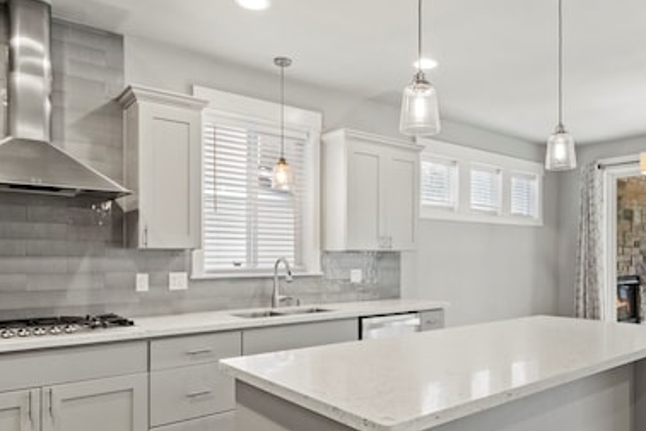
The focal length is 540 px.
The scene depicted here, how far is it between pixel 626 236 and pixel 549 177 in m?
1.20

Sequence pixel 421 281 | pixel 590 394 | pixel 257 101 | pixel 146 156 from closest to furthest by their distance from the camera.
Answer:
pixel 590 394 → pixel 146 156 → pixel 257 101 → pixel 421 281

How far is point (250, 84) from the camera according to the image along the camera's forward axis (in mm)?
4229

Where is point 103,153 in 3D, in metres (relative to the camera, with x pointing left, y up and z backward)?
(1.30, 0.36, -3.58)

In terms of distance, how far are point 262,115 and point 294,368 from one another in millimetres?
2713

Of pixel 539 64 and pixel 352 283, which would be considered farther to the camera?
pixel 352 283

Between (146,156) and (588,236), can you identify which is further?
(588,236)

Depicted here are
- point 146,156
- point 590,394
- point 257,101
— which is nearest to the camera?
point 590,394

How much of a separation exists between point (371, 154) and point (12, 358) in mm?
2759

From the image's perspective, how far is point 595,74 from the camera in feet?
13.0

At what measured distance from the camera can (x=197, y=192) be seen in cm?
358

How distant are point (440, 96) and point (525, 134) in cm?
177

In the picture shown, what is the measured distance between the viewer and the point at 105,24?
3.57m

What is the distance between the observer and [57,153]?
10.2 feet

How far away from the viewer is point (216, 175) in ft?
13.3

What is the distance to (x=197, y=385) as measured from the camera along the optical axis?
311cm

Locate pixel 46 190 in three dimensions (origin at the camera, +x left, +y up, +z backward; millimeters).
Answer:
(1461, 116, -3216)

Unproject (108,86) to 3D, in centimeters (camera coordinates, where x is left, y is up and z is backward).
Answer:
(128, 77, -365)

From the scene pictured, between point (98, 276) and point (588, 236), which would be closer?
point (98, 276)

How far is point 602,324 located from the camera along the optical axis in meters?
2.78

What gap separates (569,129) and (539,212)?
3.96 feet

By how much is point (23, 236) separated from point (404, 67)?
8.79 feet

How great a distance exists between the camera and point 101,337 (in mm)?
2826
